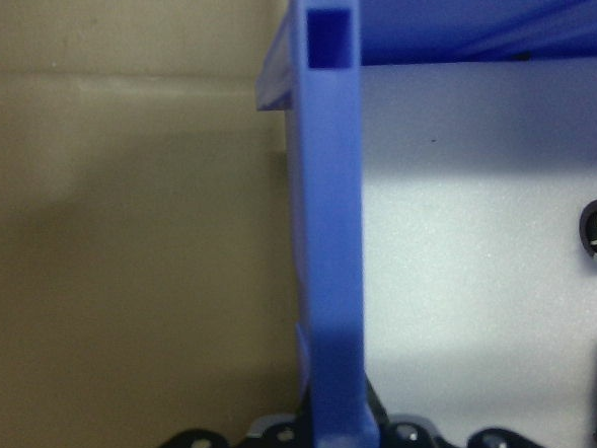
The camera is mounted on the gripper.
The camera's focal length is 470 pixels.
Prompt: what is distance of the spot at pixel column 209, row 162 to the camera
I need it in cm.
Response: About 27.3 centimetres.

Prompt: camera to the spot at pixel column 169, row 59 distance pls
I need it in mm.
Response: About 264 millimetres.

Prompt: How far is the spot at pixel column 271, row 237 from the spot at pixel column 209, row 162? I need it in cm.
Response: About 5.7 centimetres.

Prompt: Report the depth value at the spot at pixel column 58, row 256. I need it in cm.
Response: About 27.1 centimetres.

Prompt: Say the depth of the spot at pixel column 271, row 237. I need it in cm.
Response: About 28.2 centimetres.

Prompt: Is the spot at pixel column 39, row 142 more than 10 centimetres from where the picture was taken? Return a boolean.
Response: True

